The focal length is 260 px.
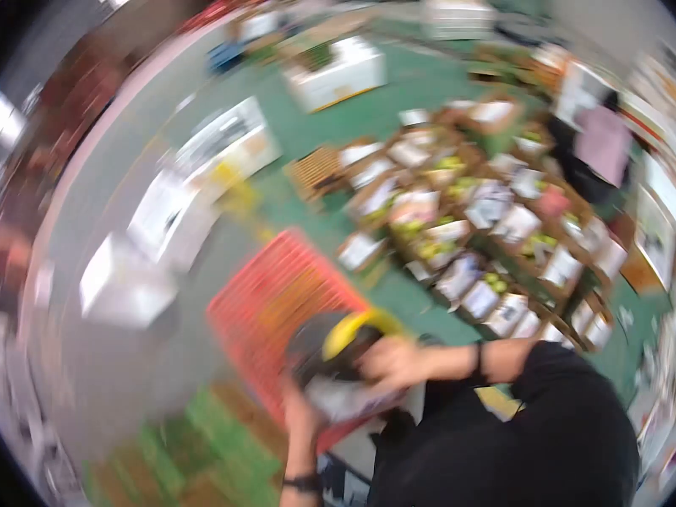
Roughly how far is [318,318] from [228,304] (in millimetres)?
301

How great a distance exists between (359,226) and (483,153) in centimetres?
63.8

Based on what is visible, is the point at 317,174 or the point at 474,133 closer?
the point at 474,133

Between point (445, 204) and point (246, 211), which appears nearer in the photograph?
point (445, 204)

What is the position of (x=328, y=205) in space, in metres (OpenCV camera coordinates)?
(-0.054, -0.259, 1.389)

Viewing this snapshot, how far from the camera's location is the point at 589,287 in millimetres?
932

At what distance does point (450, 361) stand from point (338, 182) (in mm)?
1128

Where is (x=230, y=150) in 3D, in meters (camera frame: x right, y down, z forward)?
(-0.658, -0.623, 1.399)

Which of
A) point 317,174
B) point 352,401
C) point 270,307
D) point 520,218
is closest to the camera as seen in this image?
point 352,401

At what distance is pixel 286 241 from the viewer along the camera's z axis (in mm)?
783

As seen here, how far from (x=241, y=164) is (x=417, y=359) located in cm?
153.3

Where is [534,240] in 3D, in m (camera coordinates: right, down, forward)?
(0.792, -0.053, 0.832)

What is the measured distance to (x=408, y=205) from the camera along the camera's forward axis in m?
0.995

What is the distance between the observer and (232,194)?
60.22 inches

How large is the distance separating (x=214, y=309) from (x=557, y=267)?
4.267 ft

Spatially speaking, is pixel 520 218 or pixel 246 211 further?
pixel 246 211

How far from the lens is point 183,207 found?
4.370ft

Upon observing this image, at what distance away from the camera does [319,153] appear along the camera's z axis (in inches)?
52.70

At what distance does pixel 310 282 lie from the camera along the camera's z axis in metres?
0.700

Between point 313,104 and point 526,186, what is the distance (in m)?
1.523

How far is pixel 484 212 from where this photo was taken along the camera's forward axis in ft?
2.893

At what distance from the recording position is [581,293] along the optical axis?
0.896m

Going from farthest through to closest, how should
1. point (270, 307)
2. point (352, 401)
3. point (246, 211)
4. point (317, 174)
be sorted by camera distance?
point (246, 211) > point (317, 174) > point (270, 307) > point (352, 401)
